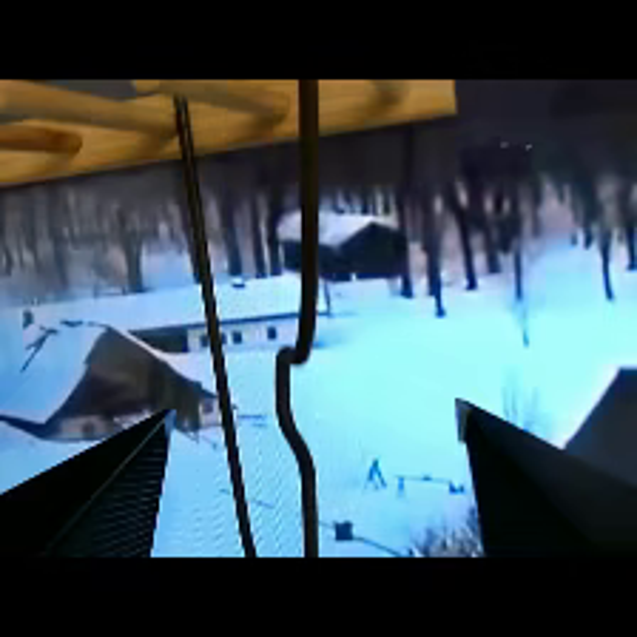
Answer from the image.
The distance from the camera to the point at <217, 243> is 24 centimeters.
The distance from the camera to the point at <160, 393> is 26 centimeters.
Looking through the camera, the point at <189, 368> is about 26 centimeters away.
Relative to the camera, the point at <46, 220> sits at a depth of 26 centimeters.
